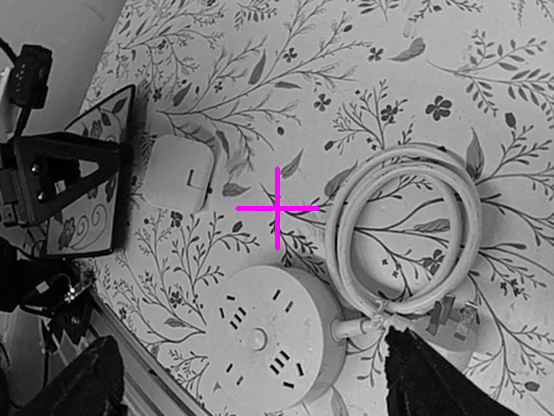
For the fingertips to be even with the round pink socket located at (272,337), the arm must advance 10.4 cm.
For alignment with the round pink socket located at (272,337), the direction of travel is right.
